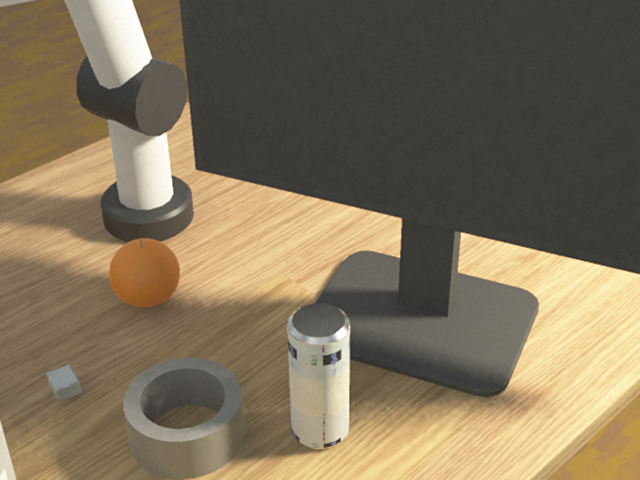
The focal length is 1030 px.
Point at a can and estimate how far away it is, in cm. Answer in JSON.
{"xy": [319, 375], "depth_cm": 87.3}
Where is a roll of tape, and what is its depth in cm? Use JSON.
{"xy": [186, 444], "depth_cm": 88.0}
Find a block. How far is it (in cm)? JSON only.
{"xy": [64, 383], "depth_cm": 98.1}
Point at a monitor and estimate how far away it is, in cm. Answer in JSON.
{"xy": [431, 150], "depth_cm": 94.6}
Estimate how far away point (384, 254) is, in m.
1.152
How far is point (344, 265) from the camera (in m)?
1.137
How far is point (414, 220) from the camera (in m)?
0.999
